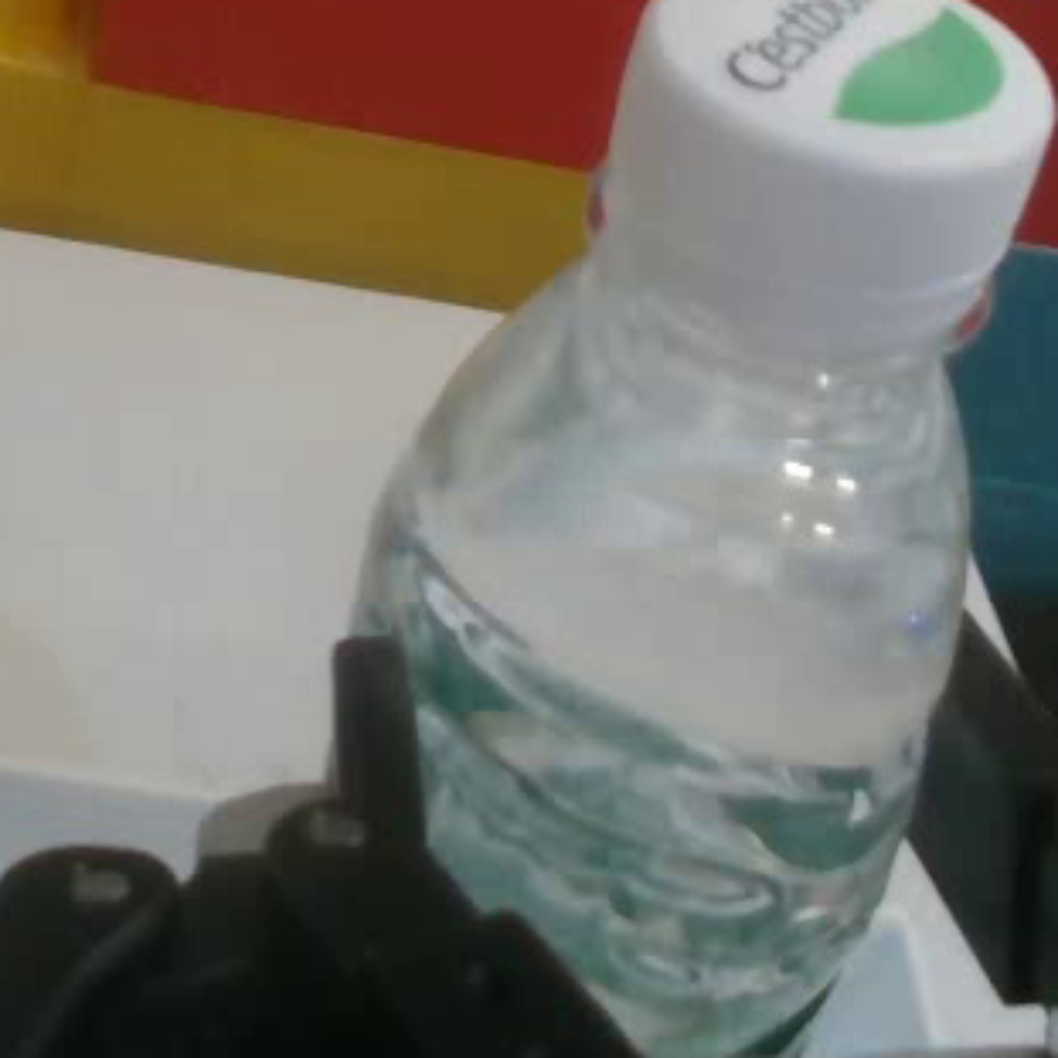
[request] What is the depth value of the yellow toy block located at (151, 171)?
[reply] 97.1 cm
